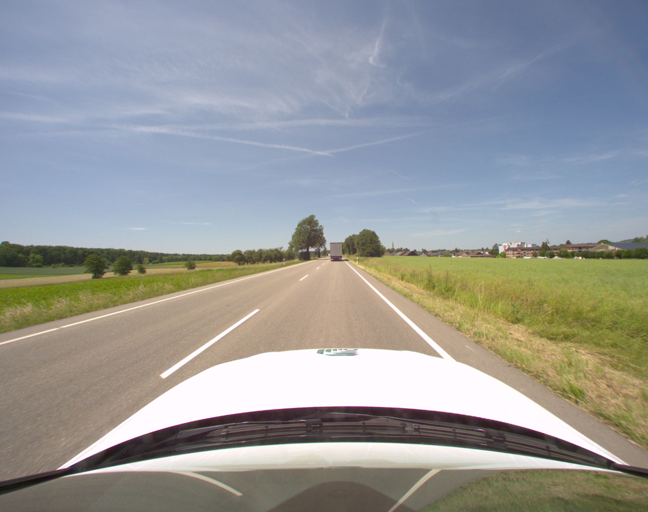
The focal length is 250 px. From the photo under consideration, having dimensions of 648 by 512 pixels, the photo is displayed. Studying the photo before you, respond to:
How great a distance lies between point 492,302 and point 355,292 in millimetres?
4587

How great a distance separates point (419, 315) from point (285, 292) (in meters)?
5.74

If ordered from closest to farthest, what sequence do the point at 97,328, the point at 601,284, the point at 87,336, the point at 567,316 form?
the point at 87,336, the point at 97,328, the point at 567,316, the point at 601,284

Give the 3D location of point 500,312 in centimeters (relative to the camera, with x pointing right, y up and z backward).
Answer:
(476, -150, -666)

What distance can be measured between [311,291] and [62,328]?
7088 millimetres

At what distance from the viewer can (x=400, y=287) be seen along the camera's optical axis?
436 inches

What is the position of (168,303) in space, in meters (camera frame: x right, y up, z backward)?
(-4.95, -1.51, -8.34)

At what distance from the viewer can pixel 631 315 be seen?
17.8ft

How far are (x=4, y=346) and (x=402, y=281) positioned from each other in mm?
14989

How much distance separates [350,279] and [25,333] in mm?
12218

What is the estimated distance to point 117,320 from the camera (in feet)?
21.1

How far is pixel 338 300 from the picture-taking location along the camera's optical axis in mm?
8360

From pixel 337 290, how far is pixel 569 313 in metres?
7.30

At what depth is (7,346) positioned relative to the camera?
472cm

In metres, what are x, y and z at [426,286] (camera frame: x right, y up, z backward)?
(4.97, -1.43, -12.05)

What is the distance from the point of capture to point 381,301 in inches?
316

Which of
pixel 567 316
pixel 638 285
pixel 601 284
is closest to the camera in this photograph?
pixel 567 316

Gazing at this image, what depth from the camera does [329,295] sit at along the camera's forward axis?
952 cm

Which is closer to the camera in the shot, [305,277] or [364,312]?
[364,312]

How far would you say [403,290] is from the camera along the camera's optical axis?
9.89 m

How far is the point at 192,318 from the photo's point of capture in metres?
6.39

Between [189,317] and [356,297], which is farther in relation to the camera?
[356,297]

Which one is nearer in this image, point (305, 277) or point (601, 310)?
point (601, 310)
